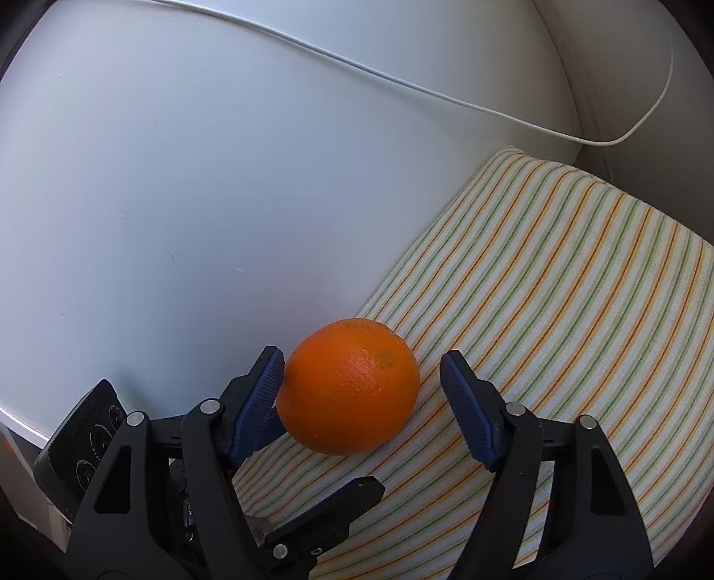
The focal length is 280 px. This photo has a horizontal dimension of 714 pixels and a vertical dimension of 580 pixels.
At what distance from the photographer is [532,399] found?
79mm

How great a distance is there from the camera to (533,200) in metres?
0.110

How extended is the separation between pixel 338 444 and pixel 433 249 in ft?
0.349

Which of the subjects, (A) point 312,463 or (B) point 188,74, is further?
(A) point 312,463

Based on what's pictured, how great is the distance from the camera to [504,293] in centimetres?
10.5

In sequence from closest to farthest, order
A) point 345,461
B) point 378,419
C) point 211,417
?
point 211,417 → point 378,419 → point 345,461

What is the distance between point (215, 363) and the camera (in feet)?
0.421

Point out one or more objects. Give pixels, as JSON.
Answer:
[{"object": "white cable", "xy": [404, 83]}]

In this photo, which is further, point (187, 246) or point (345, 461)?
point (345, 461)

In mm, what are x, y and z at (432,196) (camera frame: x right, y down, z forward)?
(40, -46, 139)

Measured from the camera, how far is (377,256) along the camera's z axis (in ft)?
0.465

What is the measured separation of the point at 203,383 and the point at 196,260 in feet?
0.246

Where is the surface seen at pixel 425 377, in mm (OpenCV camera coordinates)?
(30, 43, 115)

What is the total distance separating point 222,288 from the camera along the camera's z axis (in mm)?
113

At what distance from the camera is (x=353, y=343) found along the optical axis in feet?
0.351

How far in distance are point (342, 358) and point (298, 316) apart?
0.138ft

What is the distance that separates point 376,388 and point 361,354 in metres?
0.014

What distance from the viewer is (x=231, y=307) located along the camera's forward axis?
0.389 feet
